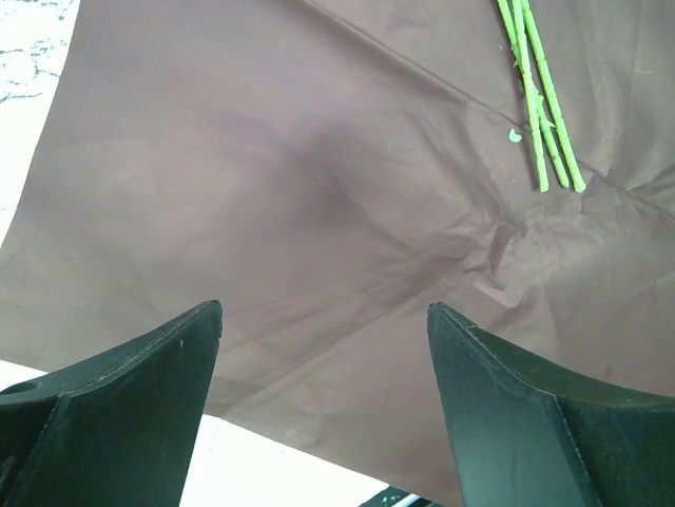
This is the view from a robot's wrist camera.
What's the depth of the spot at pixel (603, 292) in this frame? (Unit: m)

0.30 m

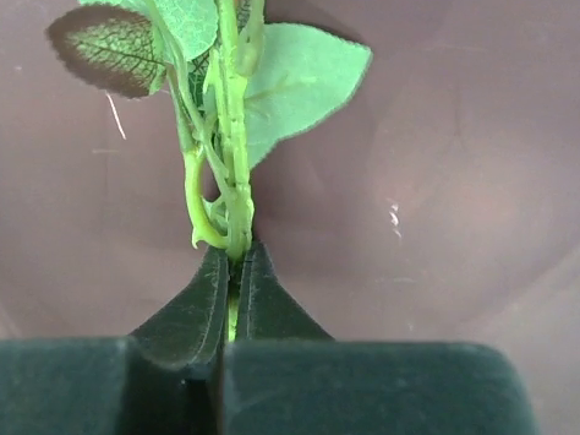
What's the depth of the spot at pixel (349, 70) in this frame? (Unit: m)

0.12 m

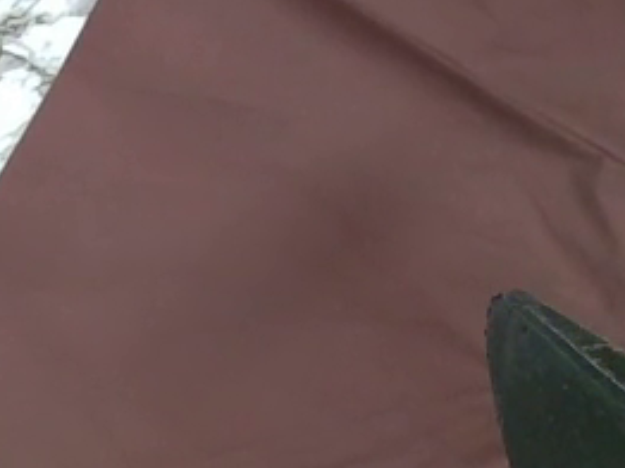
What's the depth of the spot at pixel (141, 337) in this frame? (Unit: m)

0.40 m

